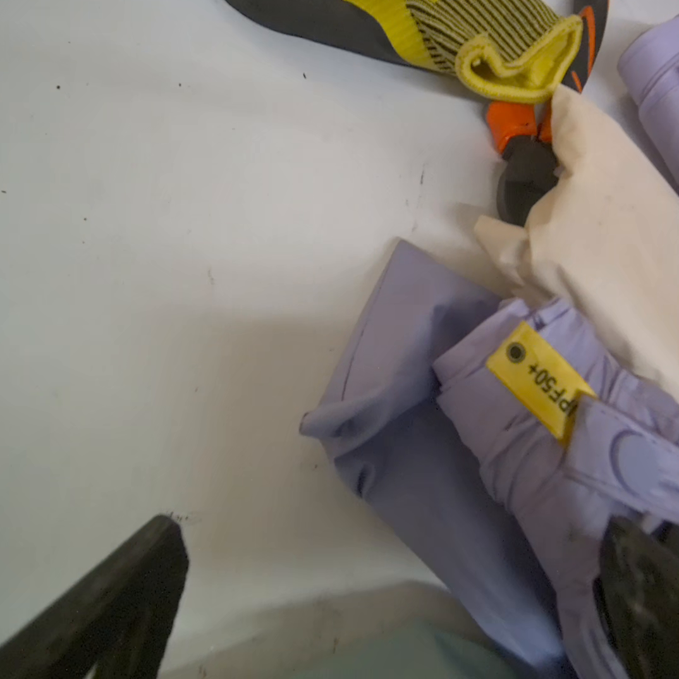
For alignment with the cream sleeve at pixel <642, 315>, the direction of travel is right.
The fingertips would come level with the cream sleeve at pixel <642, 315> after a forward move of 6 cm.
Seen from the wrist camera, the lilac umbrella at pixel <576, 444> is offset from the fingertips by 4 cm to the right.
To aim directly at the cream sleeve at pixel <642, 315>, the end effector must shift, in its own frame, up.
